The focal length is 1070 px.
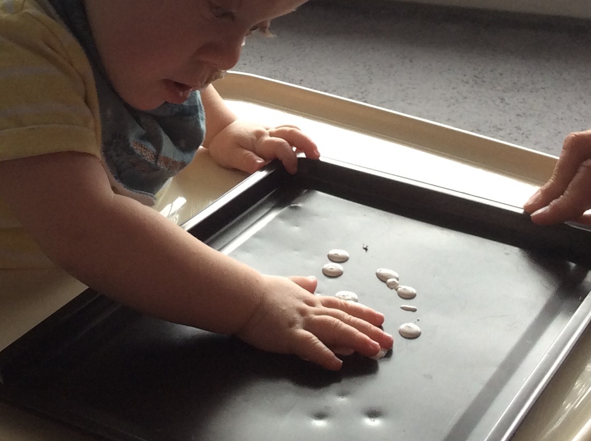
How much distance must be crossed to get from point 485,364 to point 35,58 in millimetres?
298

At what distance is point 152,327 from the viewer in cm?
58

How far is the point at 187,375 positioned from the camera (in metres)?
0.54

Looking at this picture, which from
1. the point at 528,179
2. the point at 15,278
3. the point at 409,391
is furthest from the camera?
the point at 528,179

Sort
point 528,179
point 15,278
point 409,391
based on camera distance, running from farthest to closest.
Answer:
point 528,179 → point 15,278 → point 409,391

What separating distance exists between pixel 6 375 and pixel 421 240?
0.27 meters

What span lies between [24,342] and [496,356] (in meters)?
0.24

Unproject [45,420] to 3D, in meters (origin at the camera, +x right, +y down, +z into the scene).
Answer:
(-0.12, 0.09, 0.51)

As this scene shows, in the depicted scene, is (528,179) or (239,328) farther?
(528,179)

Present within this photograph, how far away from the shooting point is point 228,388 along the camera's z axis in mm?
532

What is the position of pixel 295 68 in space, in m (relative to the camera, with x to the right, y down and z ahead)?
(0.00, -0.32, 2.20)

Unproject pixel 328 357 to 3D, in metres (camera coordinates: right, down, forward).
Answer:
(0.02, 0.07, 0.55)

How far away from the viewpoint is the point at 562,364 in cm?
56

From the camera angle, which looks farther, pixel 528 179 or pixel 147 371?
pixel 528 179

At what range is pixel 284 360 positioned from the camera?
1.81 ft

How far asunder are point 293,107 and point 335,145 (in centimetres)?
8

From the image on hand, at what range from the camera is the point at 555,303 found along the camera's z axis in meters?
0.62

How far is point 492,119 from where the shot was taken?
1.97 m

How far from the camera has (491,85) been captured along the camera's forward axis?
83.8 inches

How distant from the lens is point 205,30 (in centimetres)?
61

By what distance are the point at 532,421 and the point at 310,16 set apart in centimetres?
206

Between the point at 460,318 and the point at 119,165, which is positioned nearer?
the point at 460,318

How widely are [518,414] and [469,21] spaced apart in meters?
2.07
